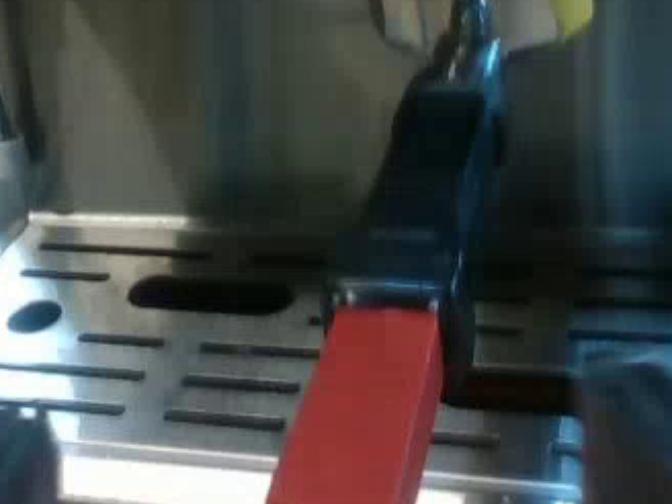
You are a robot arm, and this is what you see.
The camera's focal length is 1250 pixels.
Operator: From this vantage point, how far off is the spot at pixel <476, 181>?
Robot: Around 25.9 cm.
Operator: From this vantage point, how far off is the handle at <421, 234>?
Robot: Around 23.7 cm.
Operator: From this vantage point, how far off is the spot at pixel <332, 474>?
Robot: Around 19.8 cm.
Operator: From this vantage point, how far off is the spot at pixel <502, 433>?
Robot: Around 33.9 cm.
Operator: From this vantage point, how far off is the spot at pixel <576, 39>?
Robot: Around 37.2 cm.
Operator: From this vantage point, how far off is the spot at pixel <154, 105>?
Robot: Around 42.2 cm.
